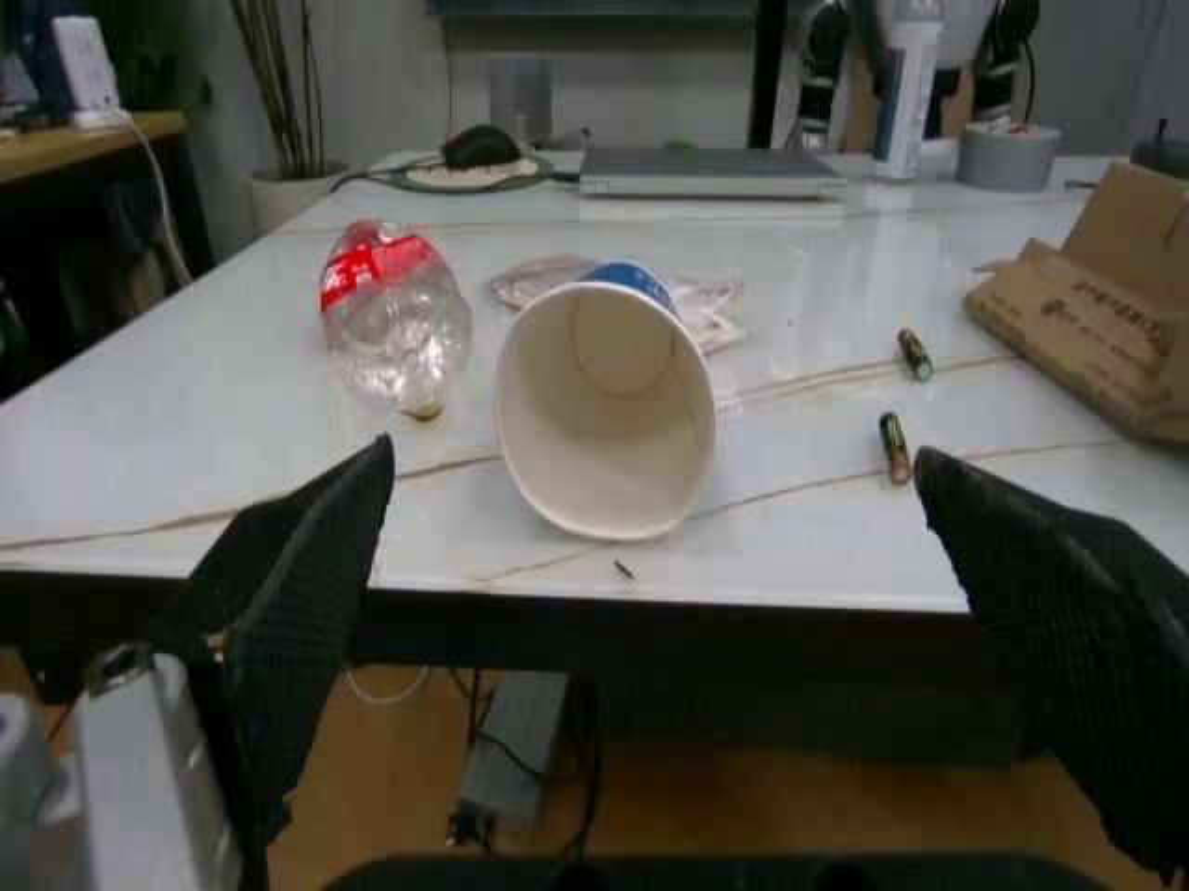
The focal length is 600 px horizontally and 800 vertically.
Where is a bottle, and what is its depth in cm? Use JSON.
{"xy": [914, 38], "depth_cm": 70.0}
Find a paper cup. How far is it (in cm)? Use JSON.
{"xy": [614, 474], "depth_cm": 28.7}
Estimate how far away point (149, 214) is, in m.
1.921
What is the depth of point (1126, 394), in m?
0.317
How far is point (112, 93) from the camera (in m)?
1.336
